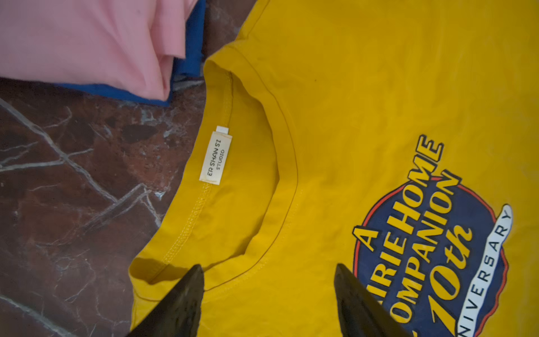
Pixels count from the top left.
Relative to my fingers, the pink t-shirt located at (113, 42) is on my left.
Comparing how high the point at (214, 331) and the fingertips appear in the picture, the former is lower.
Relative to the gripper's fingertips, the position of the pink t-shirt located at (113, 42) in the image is higher.
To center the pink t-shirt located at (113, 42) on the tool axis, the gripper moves 100 millimeters to the left and 101 millimeters up.
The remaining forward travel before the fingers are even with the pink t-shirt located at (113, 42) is 84 millimeters.
